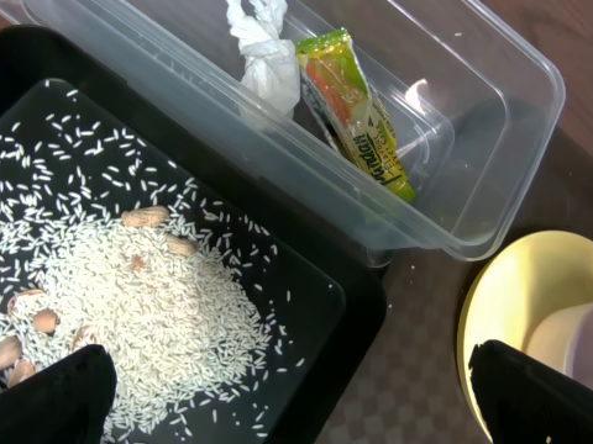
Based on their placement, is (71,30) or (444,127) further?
(444,127)

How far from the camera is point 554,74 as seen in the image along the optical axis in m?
0.23

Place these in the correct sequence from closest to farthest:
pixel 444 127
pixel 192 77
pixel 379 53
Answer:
pixel 192 77
pixel 379 53
pixel 444 127

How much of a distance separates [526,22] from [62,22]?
39.4 cm

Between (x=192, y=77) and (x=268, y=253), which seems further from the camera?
(x=268, y=253)

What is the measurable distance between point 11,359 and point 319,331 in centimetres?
18.1

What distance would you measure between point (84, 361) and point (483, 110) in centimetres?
27.9

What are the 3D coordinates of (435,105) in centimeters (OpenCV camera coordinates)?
(10.7, -9.0, 31.2)

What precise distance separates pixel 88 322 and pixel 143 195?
82mm

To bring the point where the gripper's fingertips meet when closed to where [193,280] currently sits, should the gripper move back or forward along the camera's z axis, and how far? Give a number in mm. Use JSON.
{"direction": "forward", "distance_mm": 156}

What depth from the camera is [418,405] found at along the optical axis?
0.915 feet

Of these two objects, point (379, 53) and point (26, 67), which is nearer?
point (26, 67)

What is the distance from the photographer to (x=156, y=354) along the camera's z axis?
0.24 meters

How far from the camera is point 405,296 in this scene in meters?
0.29

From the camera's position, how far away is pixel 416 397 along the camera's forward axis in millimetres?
280

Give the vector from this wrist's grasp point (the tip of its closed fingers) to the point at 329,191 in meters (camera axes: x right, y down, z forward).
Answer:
(0.021, -0.051, 0.128)

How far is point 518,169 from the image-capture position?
0.721 ft

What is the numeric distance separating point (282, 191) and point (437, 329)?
0.15m

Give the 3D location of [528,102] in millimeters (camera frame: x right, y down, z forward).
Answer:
(140, -72, 243)

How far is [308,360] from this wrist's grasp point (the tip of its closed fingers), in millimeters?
179

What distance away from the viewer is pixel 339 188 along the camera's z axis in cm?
20.5

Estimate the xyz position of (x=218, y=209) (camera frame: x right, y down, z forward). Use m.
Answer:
(-0.052, -0.009, 0.264)

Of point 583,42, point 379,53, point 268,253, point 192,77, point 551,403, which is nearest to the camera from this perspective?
point 551,403

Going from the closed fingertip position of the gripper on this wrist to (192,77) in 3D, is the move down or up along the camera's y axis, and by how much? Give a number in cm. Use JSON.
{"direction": "up", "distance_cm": 10.2}

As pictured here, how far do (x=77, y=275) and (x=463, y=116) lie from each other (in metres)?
0.28

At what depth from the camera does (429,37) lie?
25.5 centimetres

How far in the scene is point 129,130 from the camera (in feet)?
0.84
